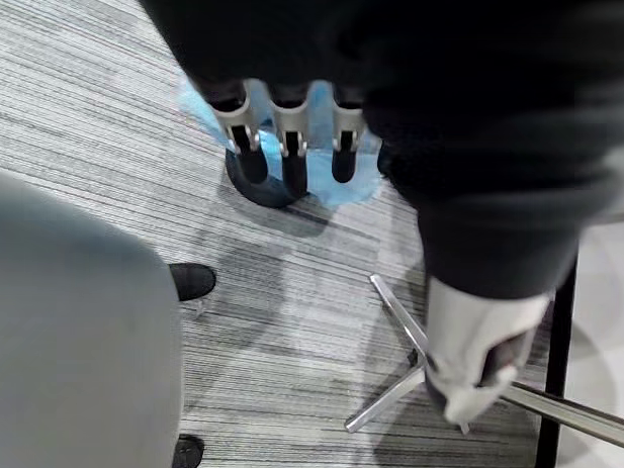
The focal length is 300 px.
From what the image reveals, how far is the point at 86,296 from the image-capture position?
16.3 cm

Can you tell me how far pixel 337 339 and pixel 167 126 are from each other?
20.50 inches

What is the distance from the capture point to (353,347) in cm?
64.5

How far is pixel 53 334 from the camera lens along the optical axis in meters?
0.142

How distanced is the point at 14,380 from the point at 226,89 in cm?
14.0

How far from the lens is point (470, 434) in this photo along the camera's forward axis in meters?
0.718

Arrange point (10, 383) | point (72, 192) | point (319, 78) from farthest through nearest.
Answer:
point (72, 192) → point (10, 383) → point (319, 78)

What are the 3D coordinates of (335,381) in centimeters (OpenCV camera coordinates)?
(4.9, 30.8, 62.5)

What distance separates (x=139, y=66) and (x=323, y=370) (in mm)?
661

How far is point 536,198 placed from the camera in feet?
0.155

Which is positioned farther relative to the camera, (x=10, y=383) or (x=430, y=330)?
(x=10, y=383)

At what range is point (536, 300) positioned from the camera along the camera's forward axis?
0.189ft

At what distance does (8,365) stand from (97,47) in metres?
0.604

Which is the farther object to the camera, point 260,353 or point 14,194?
point 260,353

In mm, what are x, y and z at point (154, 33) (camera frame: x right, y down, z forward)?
(-281, -357, 572)

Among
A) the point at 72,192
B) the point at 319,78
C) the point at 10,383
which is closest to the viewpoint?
the point at 319,78

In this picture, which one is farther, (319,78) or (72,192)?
(72,192)

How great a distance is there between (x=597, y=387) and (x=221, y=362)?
89.8 cm

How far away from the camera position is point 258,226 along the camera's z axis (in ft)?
1.975

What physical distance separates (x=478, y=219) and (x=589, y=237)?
110.6 centimetres

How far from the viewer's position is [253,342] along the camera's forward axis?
57.6 cm

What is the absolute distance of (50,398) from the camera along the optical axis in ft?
0.441

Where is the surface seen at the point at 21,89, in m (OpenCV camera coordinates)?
(-0.450, -0.224, 0.495)
